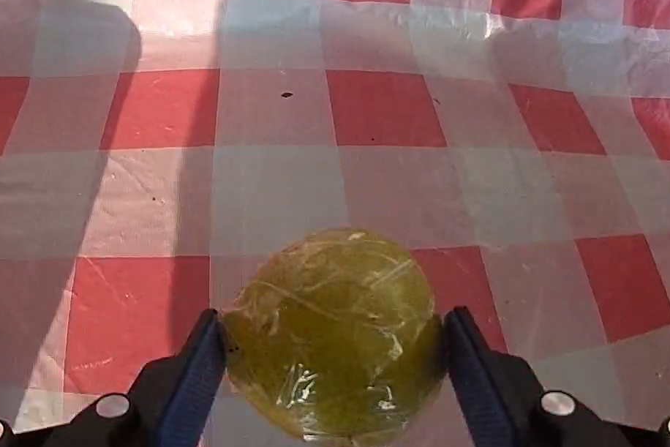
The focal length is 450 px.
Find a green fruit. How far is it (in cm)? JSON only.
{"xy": [333, 333], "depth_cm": 9.6}
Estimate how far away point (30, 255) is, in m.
0.150
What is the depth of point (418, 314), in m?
0.106
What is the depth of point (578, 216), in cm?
20.6
